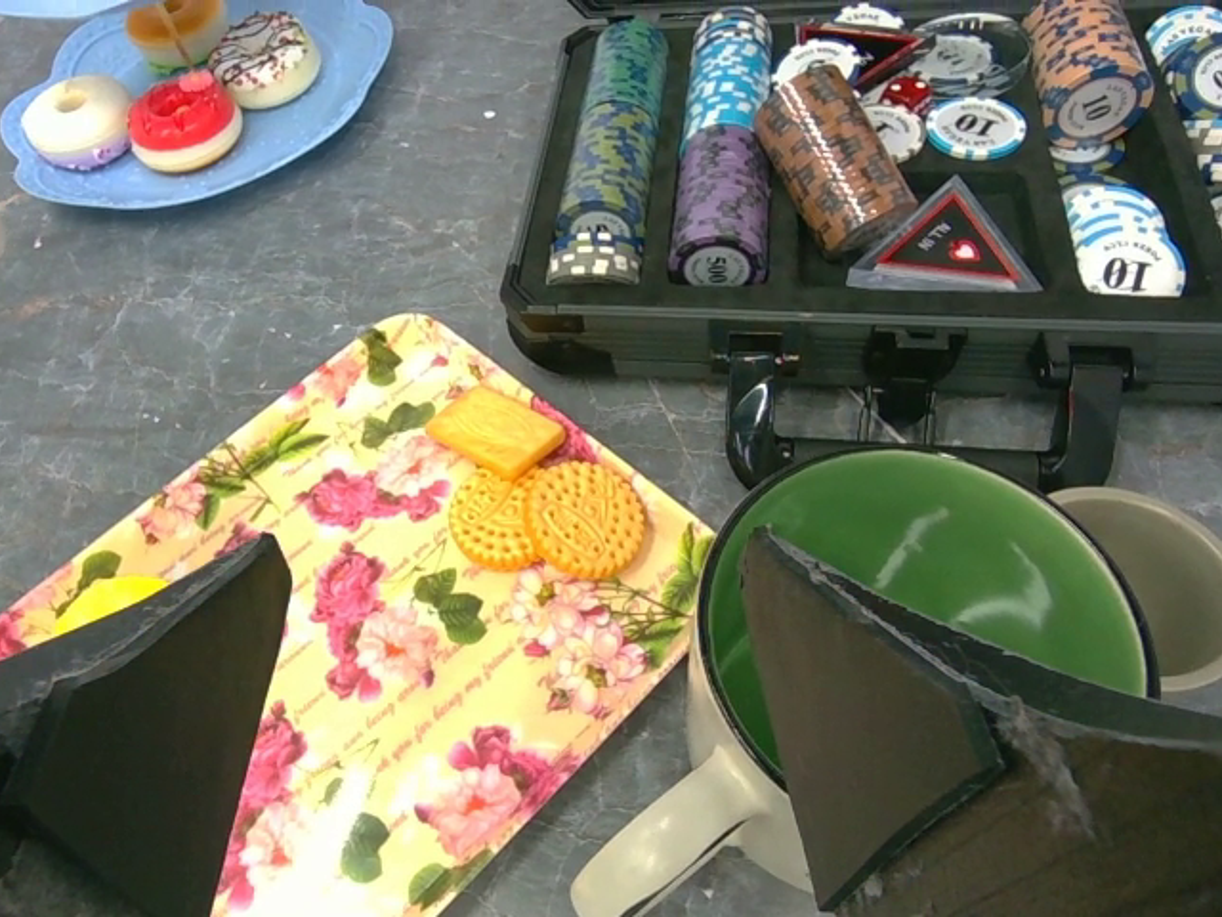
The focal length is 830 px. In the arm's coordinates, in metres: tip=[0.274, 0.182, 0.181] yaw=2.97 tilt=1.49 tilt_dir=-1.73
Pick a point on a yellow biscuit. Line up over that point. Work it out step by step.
Yellow biscuit: pixel (487, 428)
Spot straight below the gripper: (588, 779)
Error right in the image ≈ -0.035 m
Error up in the image ≈ 0.139 m
Image right, in the arm's axes = (cos(yaw), sin(yaw)) = (cos(2.97), sin(2.97)) = (-0.985, 0.171)
Image up, in the arm's axes = (-sin(yaw), cos(yaw)) = (-0.171, -0.985)
Move = error right · image right + error up · image up = -0.035 · (-0.985, 0.171) + 0.139 · (-0.171, -0.985) = (0.011, -0.143) m
Target = tip + move = (0.274, 0.182) + (0.011, -0.143) = (0.285, 0.039) m
Length of the move = √(0.011² + (-0.143)²) = 0.143 m
Lined up before the move (within 0.02 m)? 0.143 ≥ 0.02, so no
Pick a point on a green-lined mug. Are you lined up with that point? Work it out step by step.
Green-lined mug: pixel (921, 524)
Spot straight below the gripper: (588, 779)
Error right in the image ≈ 0.103 m
Error up in the image ≈ 0.045 m
Image right, in the arm's axes = (cos(yaw), sin(yaw)) = (cos(2.97), sin(2.97)) = (-0.985, 0.171)
Image up, in the arm's axes = (-sin(yaw), cos(yaw)) = (-0.171, -0.985)
Move = error right · image right + error up · image up = 0.103 · (-0.985, 0.171) + 0.045 · (-0.171, -0.985) = (-0.109, -0.027) m
Target = tip + move = (0.274, 0.182) + (-0.109, -0.027) = (0.165, 0.155) m
Length of the move = √((-0.109)² + (-0.027)²) = 0.112 m
Lined up (within 0.02 m)? 0.112 ≥ 0.02, so no
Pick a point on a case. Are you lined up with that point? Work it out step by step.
Case: pixel (1201, 348)
Spot straight below the gripper: (588, 779)
Error right in the image ≈ 0.231 m
Error up in the image ≈ 0.130 m
Image right, in the arm's axes = (cos(yaw), sin(yaw)) = (cos(2.97), sin(2.97)) = (-0.985, 0.171)
Image up, in the arm's axes = (-sin(yaw), cos(yaw)) = (-0.171, -0.985)
Move = error right · image right + error up · image up = 0.231 · (-0.985, 0.171) + 0.130 · (-0.171, -0.985) = (-0.250, -0.089) m
Target = tip + move = (0.274, 0.182) + (-0.250, -0.089) = (0.024, 0.093) m
Length of the move = √((-0.250)² + (-0.089)²) = 0.265 m
Lined up (within 0.02 m)? 0.265 ≥ 0.02, so no
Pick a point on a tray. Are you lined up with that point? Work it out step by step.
Tray: pixel (331, 476)
Spot straight below the gripper: (588, 779)
Error right in the image ≈ -0.109 m
Error up in the image ≈ 0.131 m
Image right, in the arm's axes = (cos(yaw), sin(yaw)) = (cos(2.97), sin(2.97)) = (-0.985, 0.171)
Image up, in the arm's axes = (-sin(yaw), cos(yaw)) = (-0.171, -0.985)
Move = error right · image right + error up · image up = -0.109 · (-0.985, 0.171) + 0.131 · (-0.171, -0.985) = (0.085, -0.148) m
Target = tip + move = (0.274, 0.182) + (0.085, -0.148) = (0.359, 0.034) m
Length of the move = √(0.085² + (-0.148)²) = 0.171 m
Lined up (within 0.02 m)? 0.171 ≥ 0.02, so no
